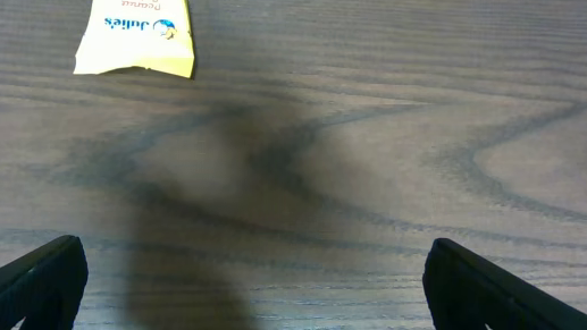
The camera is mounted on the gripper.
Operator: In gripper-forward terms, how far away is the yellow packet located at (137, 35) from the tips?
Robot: ~0.137 metres
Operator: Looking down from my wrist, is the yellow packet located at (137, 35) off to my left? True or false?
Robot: True
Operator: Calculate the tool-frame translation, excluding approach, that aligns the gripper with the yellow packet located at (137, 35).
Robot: 0.064 metres to the left and 0.027 metres up
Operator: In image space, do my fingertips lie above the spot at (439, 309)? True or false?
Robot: True
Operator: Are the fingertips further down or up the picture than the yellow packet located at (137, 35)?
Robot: Down
